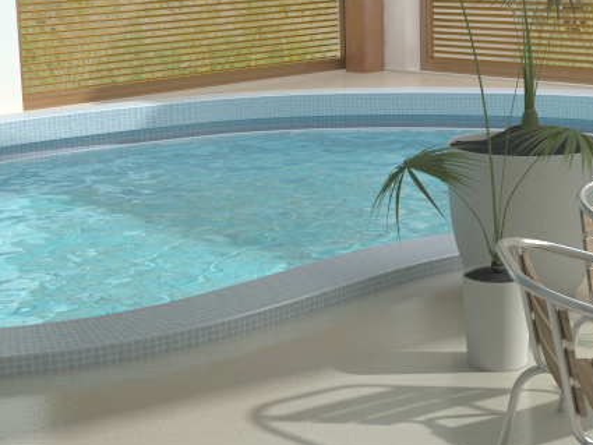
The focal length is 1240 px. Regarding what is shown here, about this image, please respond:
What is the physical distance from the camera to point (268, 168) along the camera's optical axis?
9574 mm

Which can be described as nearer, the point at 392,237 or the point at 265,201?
the point at 392,237

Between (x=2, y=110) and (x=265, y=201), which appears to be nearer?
(x=265, y=201)

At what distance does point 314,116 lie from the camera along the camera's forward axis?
11395 mm

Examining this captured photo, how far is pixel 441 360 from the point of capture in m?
4.49

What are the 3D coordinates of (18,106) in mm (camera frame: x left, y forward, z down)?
(2491, 11027, -1039)

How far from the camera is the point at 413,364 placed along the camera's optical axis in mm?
4452

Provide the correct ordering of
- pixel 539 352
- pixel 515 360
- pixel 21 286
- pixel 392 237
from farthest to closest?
pixel 392 237 → pixel 21 286 → pixel 515 360 → pixel 539 352

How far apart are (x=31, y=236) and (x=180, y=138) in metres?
3.57

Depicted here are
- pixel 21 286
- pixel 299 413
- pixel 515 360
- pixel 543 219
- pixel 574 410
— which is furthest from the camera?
pixel 21 286

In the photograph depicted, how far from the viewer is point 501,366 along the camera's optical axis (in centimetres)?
435

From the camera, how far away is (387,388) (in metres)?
4.23

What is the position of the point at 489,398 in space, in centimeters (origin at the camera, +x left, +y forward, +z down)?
(-63, 412, 58)

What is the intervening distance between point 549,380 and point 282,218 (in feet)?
12.4

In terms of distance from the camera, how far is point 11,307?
6.16 meters

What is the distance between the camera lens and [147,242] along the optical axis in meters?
7.39

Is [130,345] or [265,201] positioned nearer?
[130,345]

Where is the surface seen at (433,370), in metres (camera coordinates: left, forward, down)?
(-0.48, 4.39, 0.52)

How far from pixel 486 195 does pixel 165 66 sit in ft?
46.3

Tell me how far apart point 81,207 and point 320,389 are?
4.48m

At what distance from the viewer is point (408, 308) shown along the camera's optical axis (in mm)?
5096

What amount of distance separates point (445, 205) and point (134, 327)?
379 cm

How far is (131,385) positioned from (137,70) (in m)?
14.7
